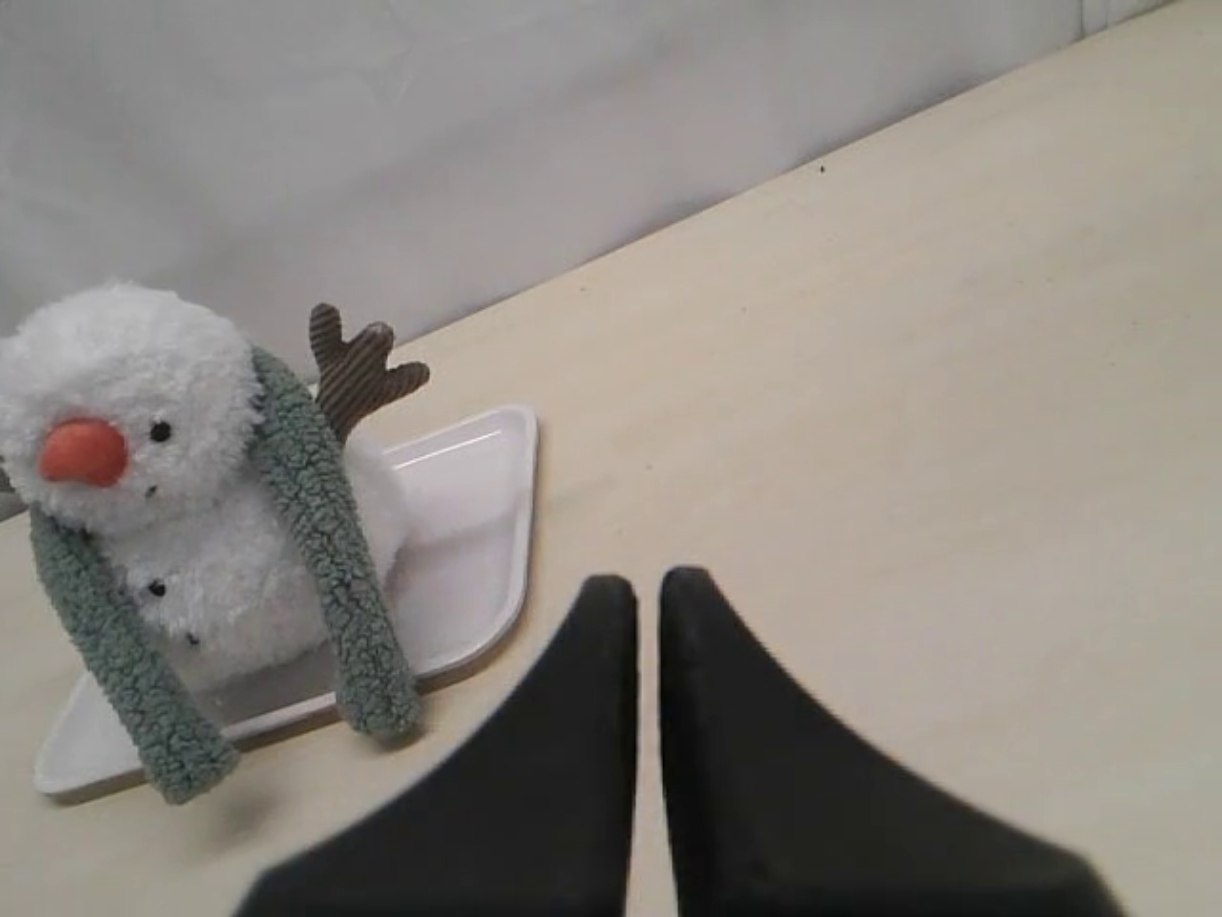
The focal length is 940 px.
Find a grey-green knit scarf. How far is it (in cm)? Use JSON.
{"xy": [184, 749], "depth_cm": 36.3}
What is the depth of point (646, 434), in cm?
49.0
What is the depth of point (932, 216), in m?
0.55
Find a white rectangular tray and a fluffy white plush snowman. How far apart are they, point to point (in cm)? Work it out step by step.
White rectangular tray: pixel (468, 476), depth ~ 52.6 cm
Fluffy white plush snowman: pixel (128, 386), depth ~ 36.1 cm
Gap across the image ~ 11.3 cm
Depth gap = 52.6 - 36.1 = 16.5 cm
Distance = sqrt(gap across the image**2 + depth gap**2) = sqrt(11.3**2 + 16.5**2) = 20.0 cm
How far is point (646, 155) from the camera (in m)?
0.67
